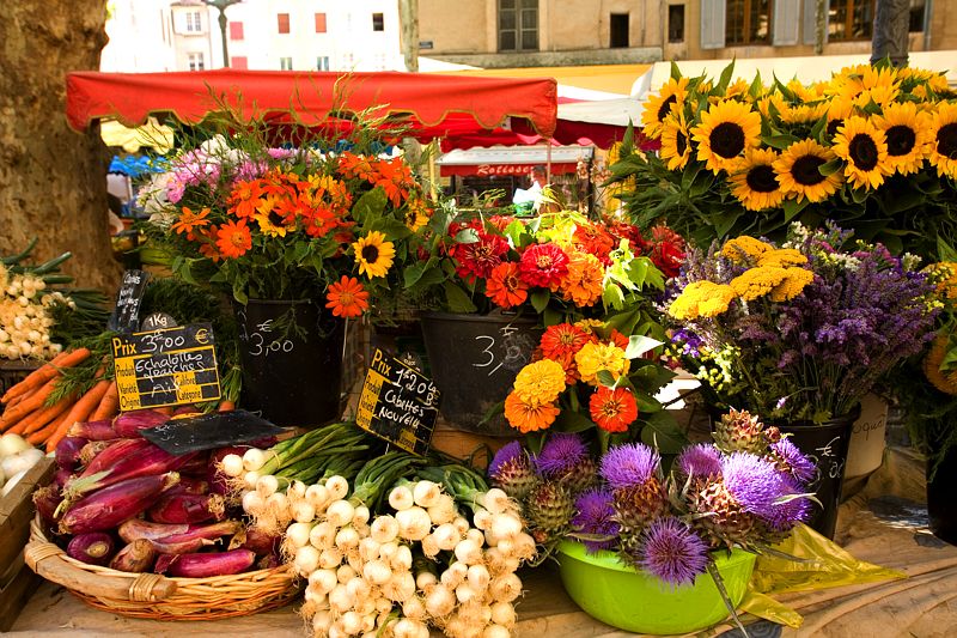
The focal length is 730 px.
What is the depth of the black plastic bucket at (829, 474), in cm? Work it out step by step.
Endpoints: (833, 418), (832, 539)
Real span ≈ 27.2 cm
Apparent span = √((833 - 832)² + (539 - 418)²) = 121 px
Distance from the camera = focal length × real span / apparent span = 730 × 27.2 / 121 = 164.1 cm
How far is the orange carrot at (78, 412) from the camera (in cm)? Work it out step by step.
Endpoints: (106, 379), (49, 452)
Real span ≈ 28.5 cm
Apparent span = √((106 - 49)² + (452 - 379)²) = 93 px
Distance from the camera = focal length × real span / apparent span = 730 × 28.5 / 93 = 223.7 cm
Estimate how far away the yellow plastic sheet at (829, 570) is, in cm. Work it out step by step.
Endpoints: (740, 609), (904, 573)
Real span ≈ 38.2 cm
Apparent span = √((904 - 740)² + (609 - 573)²) = 168 px
Distance from the camera = focal length × real span / apparent span = 730 × 38.2 / 168 = 166.0 cm
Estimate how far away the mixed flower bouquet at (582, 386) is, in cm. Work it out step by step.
Endpoints: (504, 417), (672, 418)
Real span ≈ 36.1 cm
Apparent span = √((672 - 504)² + (418 - 417)²) = 168 px
Distance from the camera = focal length × real span / apparent span = 730 × 36.1 / 168 = 156.9 cm
